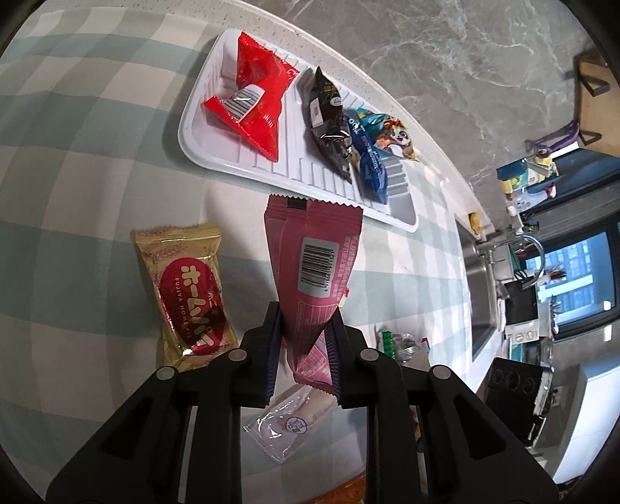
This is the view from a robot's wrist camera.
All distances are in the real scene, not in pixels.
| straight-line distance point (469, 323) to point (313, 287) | 54 cm |
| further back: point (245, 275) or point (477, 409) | point (245, 275) |
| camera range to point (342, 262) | 9 cm |
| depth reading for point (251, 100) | 14 cm |
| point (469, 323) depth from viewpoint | 44 cm |
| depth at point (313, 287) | 9 cm |
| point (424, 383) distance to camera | 7 cm |
